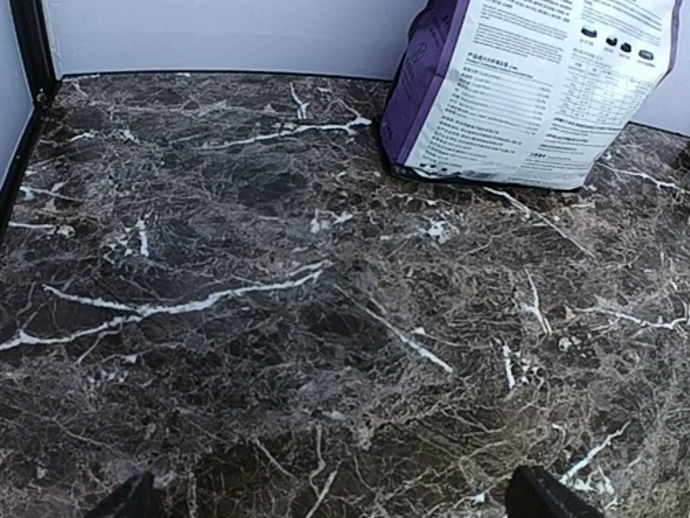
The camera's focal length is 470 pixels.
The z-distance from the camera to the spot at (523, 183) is 48.0cm.
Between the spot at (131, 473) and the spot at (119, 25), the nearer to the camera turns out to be the spot at (131, 473).
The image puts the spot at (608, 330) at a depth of 41.3cm.
